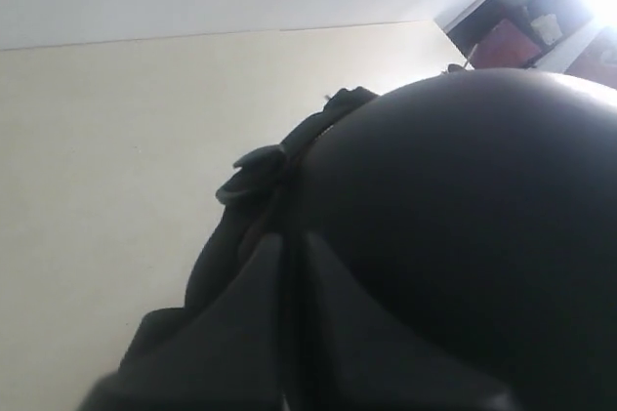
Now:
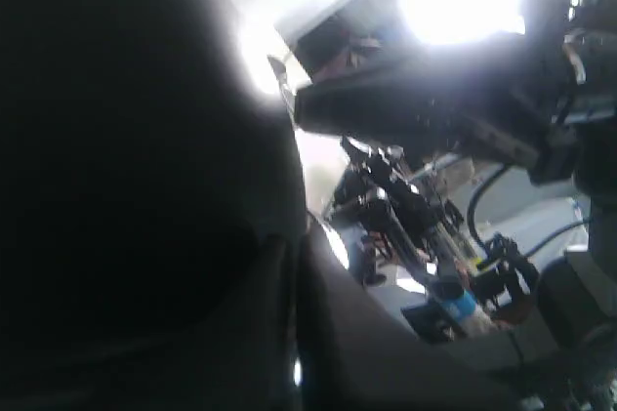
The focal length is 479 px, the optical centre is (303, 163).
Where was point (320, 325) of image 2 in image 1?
on the gripper
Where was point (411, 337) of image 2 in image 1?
on the gripper
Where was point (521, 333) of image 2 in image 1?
out of view
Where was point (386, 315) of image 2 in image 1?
on the gripper
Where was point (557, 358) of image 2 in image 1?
out of view
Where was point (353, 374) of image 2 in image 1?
on the gripper
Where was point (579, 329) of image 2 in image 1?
out of view
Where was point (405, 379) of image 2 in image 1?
on the gripper
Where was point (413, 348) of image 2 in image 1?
on the gripper
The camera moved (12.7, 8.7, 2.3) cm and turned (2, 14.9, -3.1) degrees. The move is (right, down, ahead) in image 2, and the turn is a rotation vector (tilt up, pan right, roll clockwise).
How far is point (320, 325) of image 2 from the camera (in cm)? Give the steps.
Match in image 1: it moves with the camera, so can't triangulate
Depth by eye ≈ 7.8 cm
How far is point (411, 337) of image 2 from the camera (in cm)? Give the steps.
Match in image 1: it moves with the camera, so can't triangulate
Depth by eye ≈ 7.4 cm
